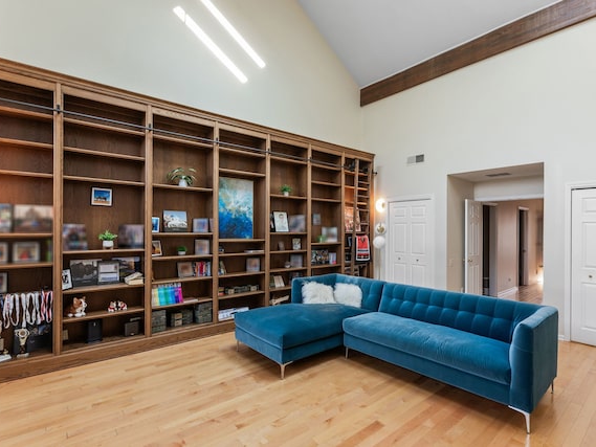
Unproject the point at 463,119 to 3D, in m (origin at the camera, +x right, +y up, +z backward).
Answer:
(2.72, 1.71, -5.22)

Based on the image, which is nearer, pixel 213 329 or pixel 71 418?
pixel 71 418

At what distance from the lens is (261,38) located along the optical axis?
16.8ft

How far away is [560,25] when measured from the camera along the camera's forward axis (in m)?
4.20

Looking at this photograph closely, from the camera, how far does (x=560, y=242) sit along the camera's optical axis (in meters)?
4.23

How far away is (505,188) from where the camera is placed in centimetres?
553

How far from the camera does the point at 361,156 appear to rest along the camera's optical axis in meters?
6.36

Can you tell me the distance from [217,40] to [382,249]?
467 cm

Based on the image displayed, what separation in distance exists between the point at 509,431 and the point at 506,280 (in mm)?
5923

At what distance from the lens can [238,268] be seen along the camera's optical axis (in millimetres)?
5010

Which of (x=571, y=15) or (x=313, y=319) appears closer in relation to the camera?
(x=313, y=319)

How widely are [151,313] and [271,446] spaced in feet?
7.87

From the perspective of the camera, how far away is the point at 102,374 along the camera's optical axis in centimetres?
318

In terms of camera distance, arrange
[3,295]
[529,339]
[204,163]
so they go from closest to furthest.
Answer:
1. [529,339]
2. [3,295]
3. [204,163]

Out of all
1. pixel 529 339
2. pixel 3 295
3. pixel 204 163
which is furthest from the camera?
pixel 204 163

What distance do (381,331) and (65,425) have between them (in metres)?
2.65

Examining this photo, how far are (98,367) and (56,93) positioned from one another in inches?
111

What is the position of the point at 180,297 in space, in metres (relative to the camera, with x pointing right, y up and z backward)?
(-1.52, -0.96, -4.16)

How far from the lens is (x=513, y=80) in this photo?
15.3 ft

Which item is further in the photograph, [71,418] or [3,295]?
[3,295]

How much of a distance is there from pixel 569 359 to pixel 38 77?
20.7 ft

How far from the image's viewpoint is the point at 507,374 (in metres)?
2.28

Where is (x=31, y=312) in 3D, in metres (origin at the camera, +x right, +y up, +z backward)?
(-2.63, -0.88, -3.20)
